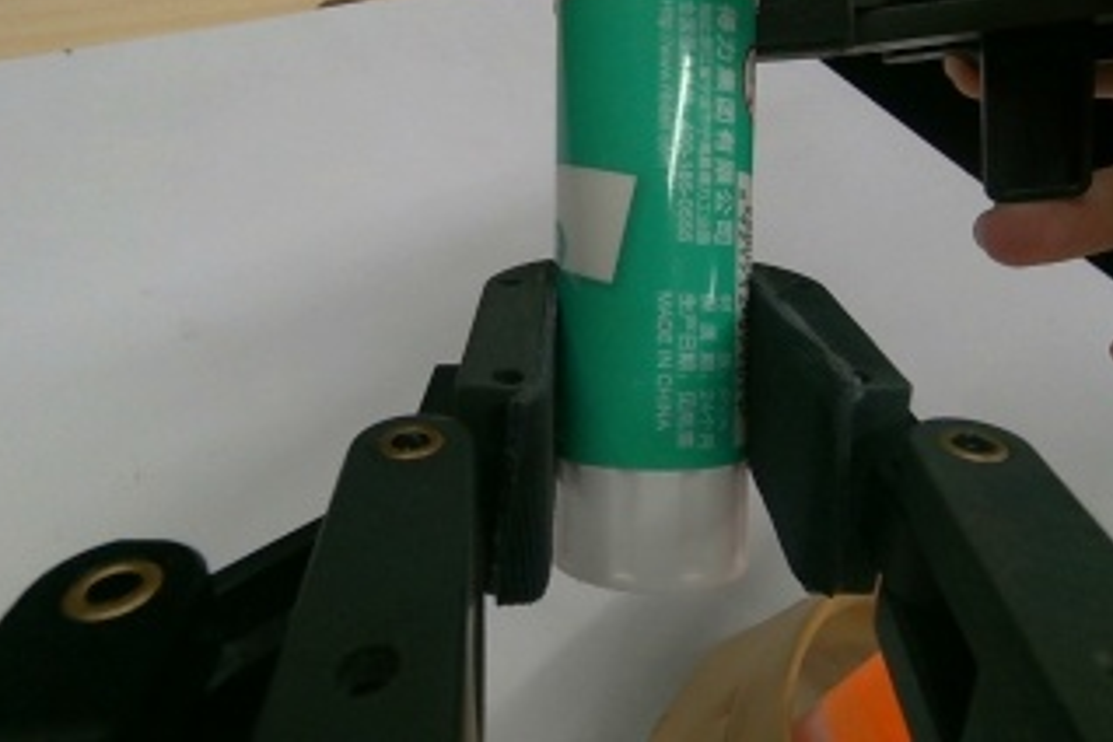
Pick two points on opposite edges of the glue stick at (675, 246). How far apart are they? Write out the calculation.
Actual span ≈ 2.1 cm
Edges: (558, 246), (747, 246)
Span in pixels = 747 − 558 = 189 px
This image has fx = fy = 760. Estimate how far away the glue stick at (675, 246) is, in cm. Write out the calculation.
Depth = focal length × actual span / span in pixels = 760 × 2.1 / 189 = 8.4 cm
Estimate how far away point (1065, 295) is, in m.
0.412
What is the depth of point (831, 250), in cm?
36.6
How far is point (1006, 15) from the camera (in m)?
0.133
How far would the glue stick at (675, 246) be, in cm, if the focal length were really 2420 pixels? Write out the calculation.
Depth = focal length × actual span / span in pixels = 2420 × 2.1 / 189 = 26.9 cm
